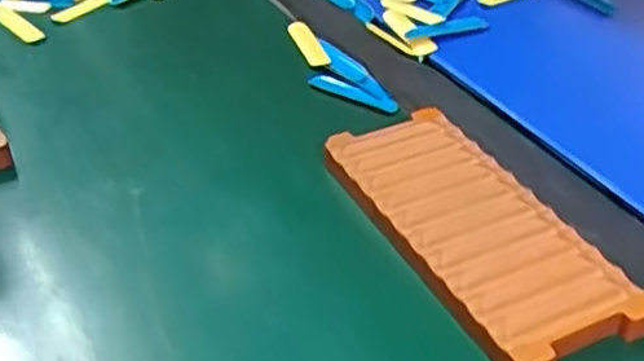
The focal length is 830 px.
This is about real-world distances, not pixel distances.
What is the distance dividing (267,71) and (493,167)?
18.4cm

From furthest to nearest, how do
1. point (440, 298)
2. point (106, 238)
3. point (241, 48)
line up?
point (241, 48), point (106, 238), point (440, 298)

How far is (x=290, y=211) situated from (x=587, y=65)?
0.955ft

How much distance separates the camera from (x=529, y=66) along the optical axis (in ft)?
1.937

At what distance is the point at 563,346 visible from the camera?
1.133 ft

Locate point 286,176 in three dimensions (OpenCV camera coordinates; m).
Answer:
(-0.019, -0.002, 0.449)

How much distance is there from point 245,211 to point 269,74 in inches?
5.88

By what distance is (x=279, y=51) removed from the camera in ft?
1.848

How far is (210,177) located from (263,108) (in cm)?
8.6

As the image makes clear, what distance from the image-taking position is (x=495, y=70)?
22.70 inches

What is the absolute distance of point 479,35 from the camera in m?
0.591

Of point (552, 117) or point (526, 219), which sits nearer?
point (526, 219)

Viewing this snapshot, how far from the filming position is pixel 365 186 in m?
0.425

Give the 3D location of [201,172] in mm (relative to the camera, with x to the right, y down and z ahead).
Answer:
(-66, -4, 451)

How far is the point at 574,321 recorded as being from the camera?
1.149ft

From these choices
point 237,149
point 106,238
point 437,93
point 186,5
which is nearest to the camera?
point 106,238

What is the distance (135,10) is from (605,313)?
1.467 feet

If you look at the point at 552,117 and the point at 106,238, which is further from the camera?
the point at 552,117

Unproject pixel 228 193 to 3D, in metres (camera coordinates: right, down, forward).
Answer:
(-0.050, 0.007, 0.437)

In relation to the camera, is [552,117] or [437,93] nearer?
[437,93]

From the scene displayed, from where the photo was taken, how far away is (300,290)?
0.381 metres

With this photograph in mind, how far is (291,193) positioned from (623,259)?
168 mm

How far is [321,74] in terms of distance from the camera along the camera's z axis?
0.545m
